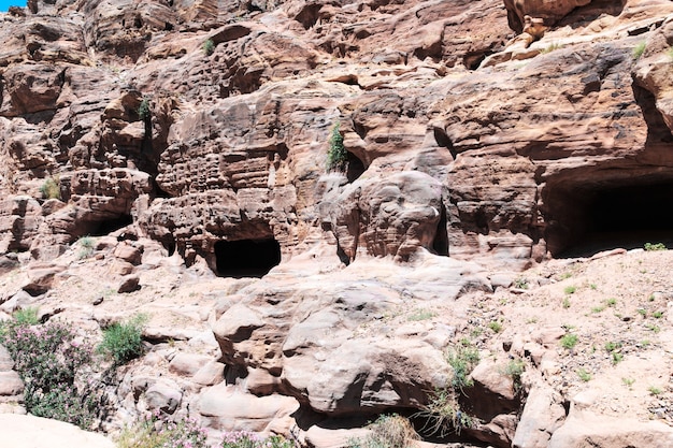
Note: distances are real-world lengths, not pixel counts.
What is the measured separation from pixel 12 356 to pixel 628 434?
11.8 m

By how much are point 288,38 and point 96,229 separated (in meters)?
11.2

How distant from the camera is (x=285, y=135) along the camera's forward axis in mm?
15242

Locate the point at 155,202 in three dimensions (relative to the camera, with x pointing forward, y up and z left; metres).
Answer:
(19.66, 0.83, 6.98)

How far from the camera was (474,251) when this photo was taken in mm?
9680

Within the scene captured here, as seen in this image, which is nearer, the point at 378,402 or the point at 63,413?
the point at 378,402

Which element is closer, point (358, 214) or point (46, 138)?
point (358, 214)

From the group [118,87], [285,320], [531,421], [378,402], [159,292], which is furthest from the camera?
[118,87]

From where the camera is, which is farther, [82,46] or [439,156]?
[82,46]

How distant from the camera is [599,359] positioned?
5.09 meters

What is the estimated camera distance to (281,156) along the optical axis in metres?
15.7

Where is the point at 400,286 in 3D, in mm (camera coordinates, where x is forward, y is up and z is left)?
(8297, -1014, -1040)

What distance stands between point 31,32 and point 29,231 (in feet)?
39.9

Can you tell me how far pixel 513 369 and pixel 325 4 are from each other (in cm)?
1786

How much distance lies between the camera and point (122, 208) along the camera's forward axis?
20.7 metres

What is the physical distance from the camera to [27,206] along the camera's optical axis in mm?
21875

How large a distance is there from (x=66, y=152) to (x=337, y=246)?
54.7 ft

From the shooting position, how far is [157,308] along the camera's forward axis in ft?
44.7

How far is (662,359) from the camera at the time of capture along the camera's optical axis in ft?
15.5

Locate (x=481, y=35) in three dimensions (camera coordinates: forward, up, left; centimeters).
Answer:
(1609, 593, -456)

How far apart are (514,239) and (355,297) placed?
11.2 ft

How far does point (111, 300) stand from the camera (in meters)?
15.5

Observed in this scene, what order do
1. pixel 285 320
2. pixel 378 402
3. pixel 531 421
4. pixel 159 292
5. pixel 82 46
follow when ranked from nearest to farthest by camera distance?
pixel 531 421 < pixel 378 402 < pixel 285 320 < pixel 159 292 < pixel 82 46
